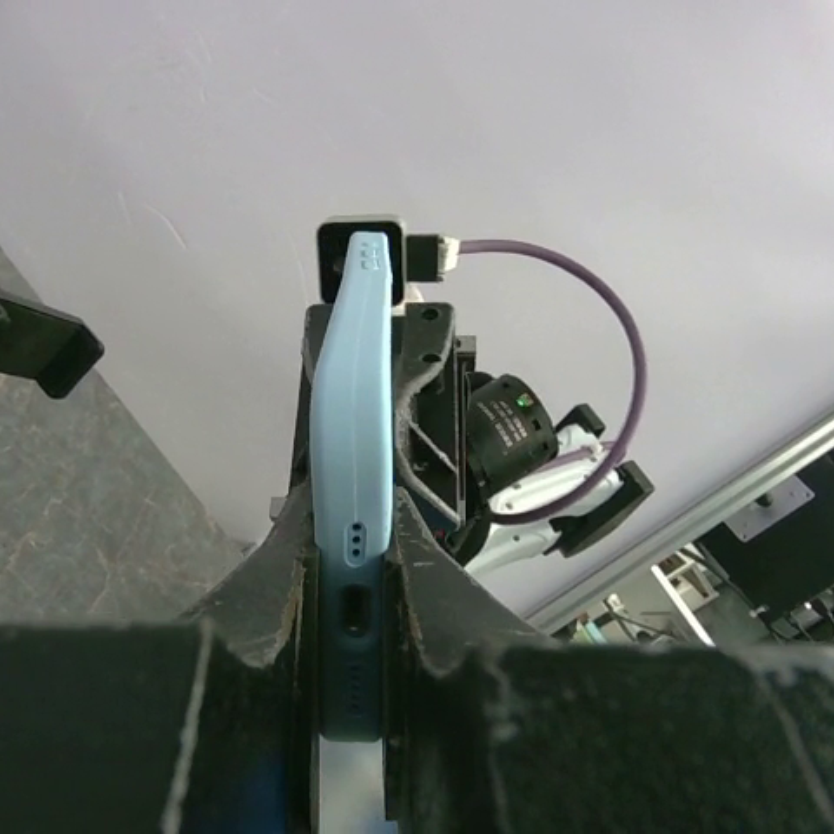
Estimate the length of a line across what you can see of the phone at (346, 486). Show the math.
Physical span ≈ 1.2 cm
Endpoints: (312, 486), (391, 486)
Span in pixels = 391 − 312 = 79 px
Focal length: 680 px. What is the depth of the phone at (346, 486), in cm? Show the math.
Depth = focal length × physical span ÷ span in pixels = 680 × 1.2 ÷ 79 = 10.3 cm
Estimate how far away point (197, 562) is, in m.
0.71
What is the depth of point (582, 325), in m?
0.81
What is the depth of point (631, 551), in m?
0.85
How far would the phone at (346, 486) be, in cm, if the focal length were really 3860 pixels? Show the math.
Depth = focal length × physical span ÷ span in pixels = 3860 × 1.2 ÷ 79 = 58.6 cm
